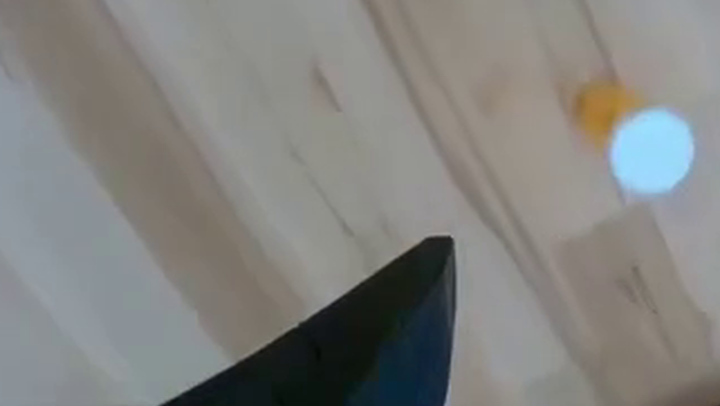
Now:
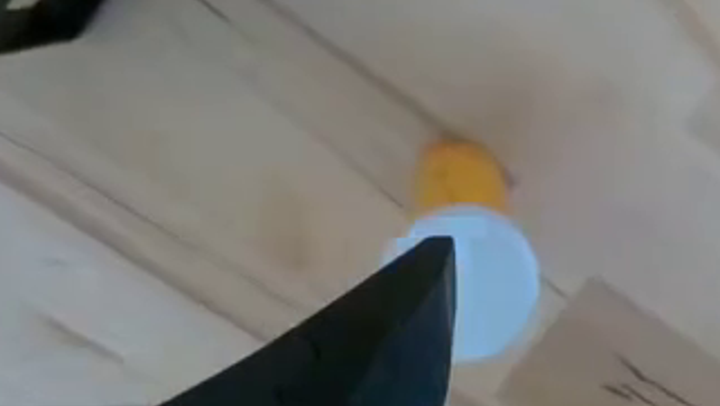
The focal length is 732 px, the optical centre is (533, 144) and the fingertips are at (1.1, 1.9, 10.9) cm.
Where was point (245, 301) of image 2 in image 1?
[447, 124]
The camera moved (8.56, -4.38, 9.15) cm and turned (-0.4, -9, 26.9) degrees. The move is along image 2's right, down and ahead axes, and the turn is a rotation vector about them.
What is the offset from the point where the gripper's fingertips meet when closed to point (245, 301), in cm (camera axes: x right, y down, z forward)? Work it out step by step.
Match in image 1: (447, 124)
Lens distortion: small
Without the rotation = (447, 124) rotated by (0.4, 9, -26.9) degrees = (557, 134)
Parallax in x = 557 - 245 = 312 px
Pixels from centre = 557 - 533 = 24 px
Depth = (focal length * move right - pixels from centre * move ahead) / parallax = (732 * 8.56 - 24 * 9.15) / 312 = (6265.92 - 219.6) / 312 = 6046.32 / 312 = 19.4 cm
Right of the camera = (x - centre x) * depth / focal length = (245 - 533) * 19.4 / 732 = -7.6 cm
Down from the camera = (y - centre y) * depth / focal length = (301 - 144) * 19.4 / 732 = 4.2 cm
Offset = (right, down, depth) - fingertips = (-7.6, 4.2, 19.4) - (1.1, 1.9, 10.9) = (-8.7, 2.3, 8.5) cm
Would the fingertips close on that exact spot? no
